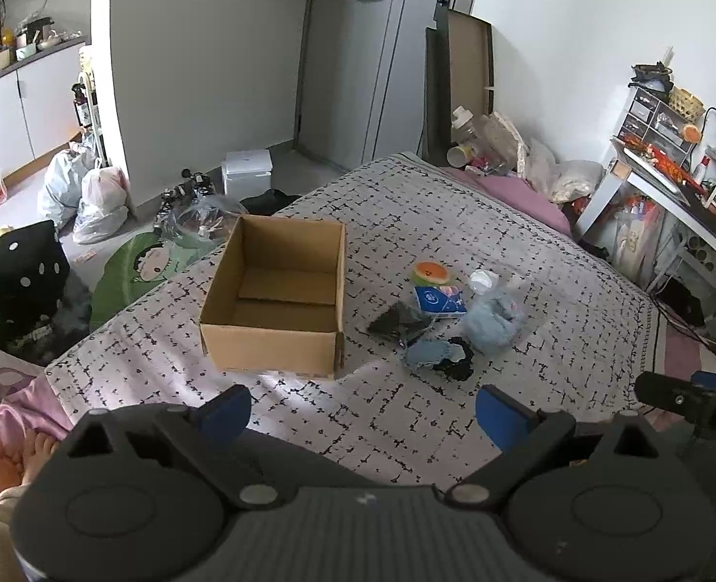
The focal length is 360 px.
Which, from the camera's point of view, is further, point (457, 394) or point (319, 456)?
point (457, 394)

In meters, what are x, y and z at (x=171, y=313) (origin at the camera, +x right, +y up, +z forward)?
(-0.260, -0.030, 0.455)

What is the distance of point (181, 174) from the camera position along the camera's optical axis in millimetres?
1352

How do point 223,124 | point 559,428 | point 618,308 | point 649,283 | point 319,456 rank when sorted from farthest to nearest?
point 223,124, point 649,283, point 618,308, point 319,456, point 559,428

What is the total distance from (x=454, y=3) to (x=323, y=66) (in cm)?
70.3

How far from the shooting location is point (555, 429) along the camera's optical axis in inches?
3.18

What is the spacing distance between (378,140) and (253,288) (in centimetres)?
120.0

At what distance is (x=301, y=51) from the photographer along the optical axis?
1437mm

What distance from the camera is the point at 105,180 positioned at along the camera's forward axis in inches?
42.30

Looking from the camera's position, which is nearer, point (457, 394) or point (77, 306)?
point (457, 394)

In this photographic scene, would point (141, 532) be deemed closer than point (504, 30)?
Yes

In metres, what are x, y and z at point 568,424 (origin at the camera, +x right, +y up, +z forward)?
(0.058, -0.036, 0.082)

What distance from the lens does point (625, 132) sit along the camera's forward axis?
0.731 metres

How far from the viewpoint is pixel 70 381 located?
35.4 centimetres

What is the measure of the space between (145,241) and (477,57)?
52.96 inches

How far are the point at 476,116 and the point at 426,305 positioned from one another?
67.3cm

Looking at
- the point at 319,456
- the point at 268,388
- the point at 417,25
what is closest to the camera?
the point at 319,456

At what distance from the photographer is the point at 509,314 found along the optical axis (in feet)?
1.471

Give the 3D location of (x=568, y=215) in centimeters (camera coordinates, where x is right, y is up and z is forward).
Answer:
(59.1, 21.8, 88.1)

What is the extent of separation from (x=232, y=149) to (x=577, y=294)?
149.3 cm

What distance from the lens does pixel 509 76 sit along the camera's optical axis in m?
0.999

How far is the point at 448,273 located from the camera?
1.815ft

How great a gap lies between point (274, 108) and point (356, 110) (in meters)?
0.407
